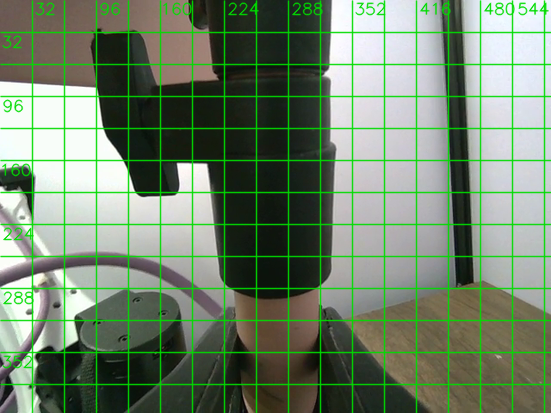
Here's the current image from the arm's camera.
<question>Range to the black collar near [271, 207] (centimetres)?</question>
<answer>6.6 cm</answer>
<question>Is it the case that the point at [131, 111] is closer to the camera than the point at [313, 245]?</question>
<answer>No</answer>
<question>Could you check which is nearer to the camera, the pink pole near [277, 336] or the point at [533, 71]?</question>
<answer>The pink pole near [277, 336]</answer>
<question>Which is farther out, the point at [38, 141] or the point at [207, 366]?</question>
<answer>The point at [38, 141]</answer>
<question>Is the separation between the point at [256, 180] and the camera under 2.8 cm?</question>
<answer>No</answer>
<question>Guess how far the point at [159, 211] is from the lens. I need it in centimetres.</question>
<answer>67.3 cm</answer>
